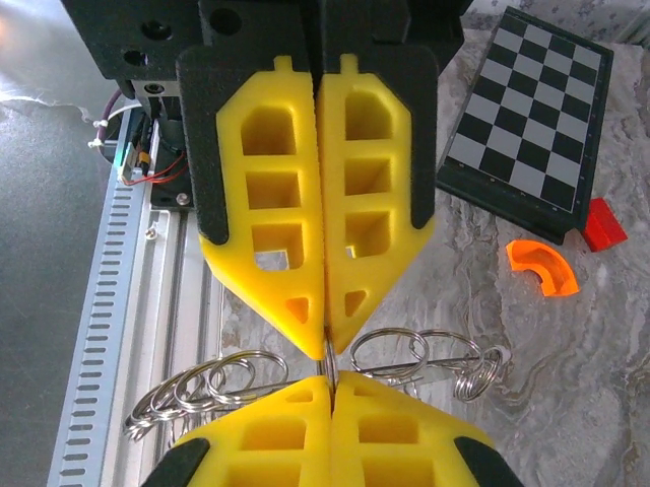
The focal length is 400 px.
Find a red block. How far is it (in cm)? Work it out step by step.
Pixel: (603, 232)
Opposite edges: (589, 208), (611, 246)
Span in pixels = √((611 − 589)² + (246 − 208)²) = 44 px
Actual span ≈ 5.1 cm
Distance from the camera = focal length × actual span ÷ span in pixels = 400 × 5.1 ÷ 44 = 46.4 cm
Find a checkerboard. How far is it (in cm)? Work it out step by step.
Pixel: (522, 149)
Opposite edges: (468, 98), (596, 151)
Span in pixels = √((596 − 468)² + (151 − 98)²) = 139 px
Actual span ≈ 17.9 cm
Distance from the camera = focal length × actual span ÷ span in pixels = 400 × 17.9 ÷ 139 = 51.5 cm
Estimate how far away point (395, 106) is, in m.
0.085
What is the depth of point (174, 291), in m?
0.398
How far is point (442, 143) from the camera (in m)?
0.532
